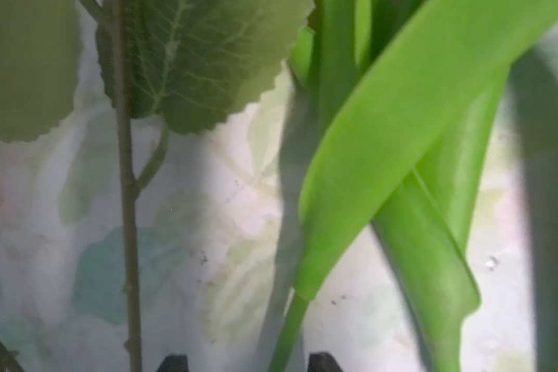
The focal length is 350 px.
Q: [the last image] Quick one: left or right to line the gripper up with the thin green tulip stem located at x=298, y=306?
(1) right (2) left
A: (1)
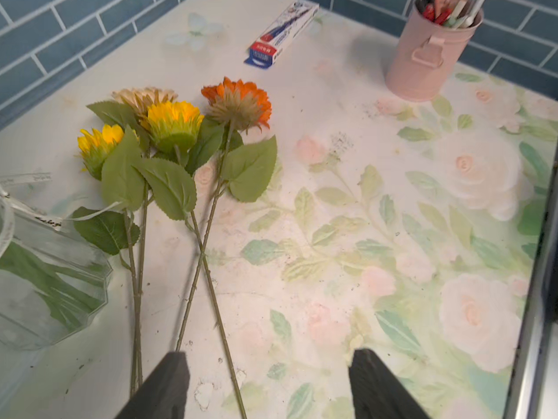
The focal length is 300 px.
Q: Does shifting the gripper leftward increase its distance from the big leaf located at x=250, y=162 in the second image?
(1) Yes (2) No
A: (2)
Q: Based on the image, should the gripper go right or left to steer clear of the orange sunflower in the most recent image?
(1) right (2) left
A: (1)
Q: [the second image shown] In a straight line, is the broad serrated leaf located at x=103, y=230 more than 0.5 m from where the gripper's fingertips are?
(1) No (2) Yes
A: (1)
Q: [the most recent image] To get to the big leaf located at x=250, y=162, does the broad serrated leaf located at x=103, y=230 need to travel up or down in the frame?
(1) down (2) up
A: (2)
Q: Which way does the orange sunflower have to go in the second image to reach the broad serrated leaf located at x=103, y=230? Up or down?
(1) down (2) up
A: (1)
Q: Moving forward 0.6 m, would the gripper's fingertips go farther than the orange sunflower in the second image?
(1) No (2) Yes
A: (2)
